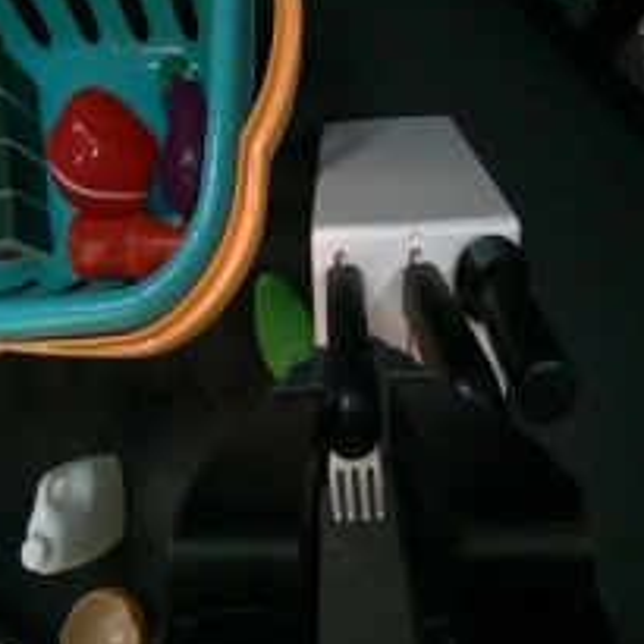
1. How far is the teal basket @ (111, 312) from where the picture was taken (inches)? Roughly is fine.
7 in
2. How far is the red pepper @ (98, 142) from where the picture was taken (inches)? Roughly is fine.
10 in
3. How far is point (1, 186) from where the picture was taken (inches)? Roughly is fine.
11 in
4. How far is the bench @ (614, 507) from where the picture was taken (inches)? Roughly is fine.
11 in
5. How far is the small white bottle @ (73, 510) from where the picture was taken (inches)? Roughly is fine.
10 in
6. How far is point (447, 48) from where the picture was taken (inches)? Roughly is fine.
12 in
